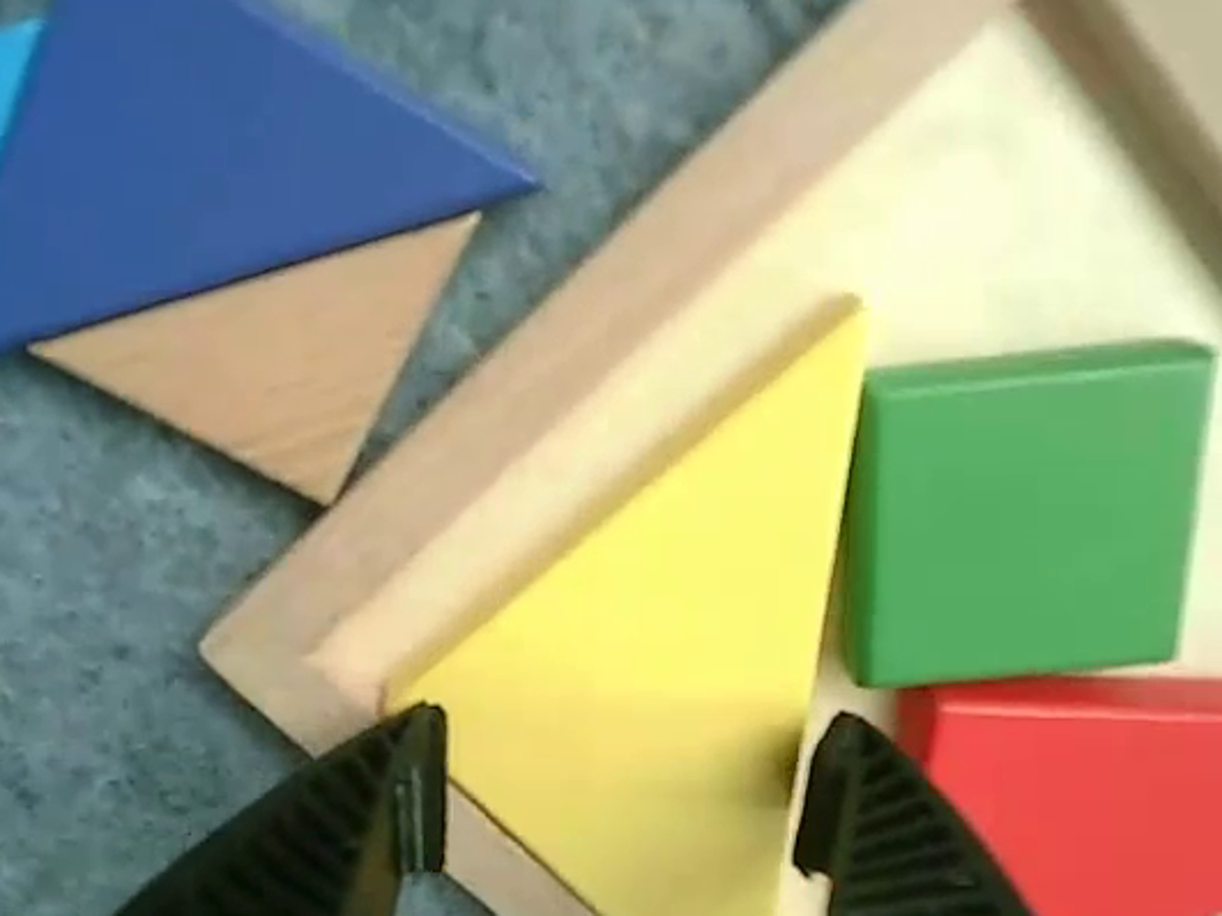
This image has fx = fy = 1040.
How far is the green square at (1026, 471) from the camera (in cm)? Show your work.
Actual span ≈ 3.5 cm
Edges: (1017, 356), (1044, 672)
Span in the image = √((1044 − 1017)² + (672 − 356)²) = 317 px
Distance = focal length × actual span ÷ span in the image = 1040 × 3.5 ÷ 317 = 11.5 cm
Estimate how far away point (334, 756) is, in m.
0.106
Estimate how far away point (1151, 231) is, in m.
0.108
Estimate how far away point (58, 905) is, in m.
0.140
